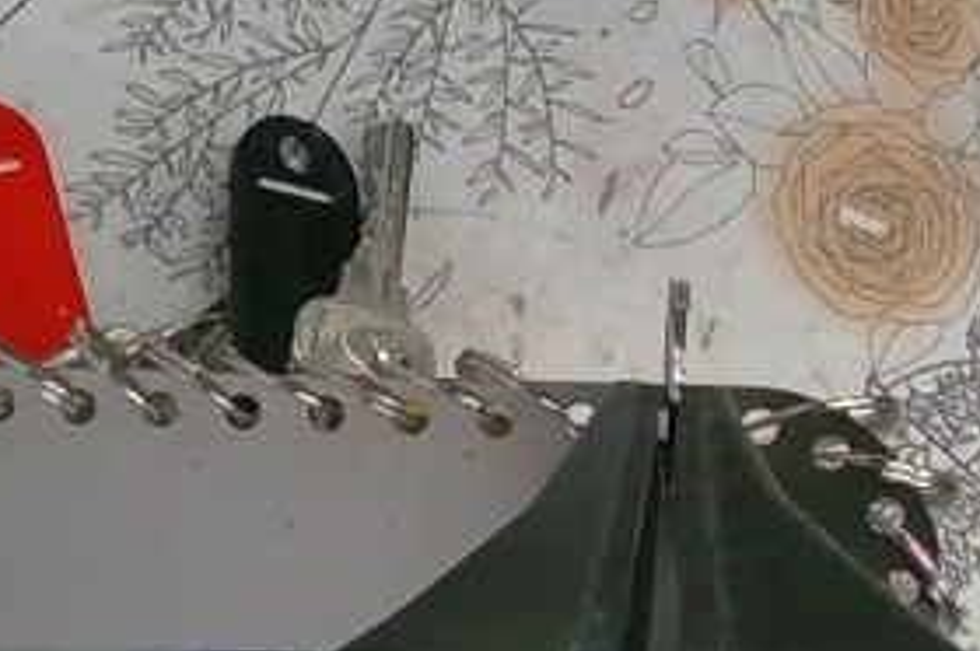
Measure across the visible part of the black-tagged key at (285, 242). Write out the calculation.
Actual size: about 1.8 cm
Edge pixels: (230, 241), (356, 245)
Size in pixels = sqrt((356 - 230)^2 + (245 - 241)^2) = 126 px
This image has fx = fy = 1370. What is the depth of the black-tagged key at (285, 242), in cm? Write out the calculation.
Depth = focal length * actual size / size in pixels = 1370 * 1.8 / 126 = 19.6 cm
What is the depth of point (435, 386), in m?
0.158
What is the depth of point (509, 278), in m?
0.215
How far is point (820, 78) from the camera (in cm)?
24.2
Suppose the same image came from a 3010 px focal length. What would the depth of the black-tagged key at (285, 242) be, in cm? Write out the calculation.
Depth = focal length * actual size / size in pixels = 3010 * 1.8 / 126 = 43.0 cm
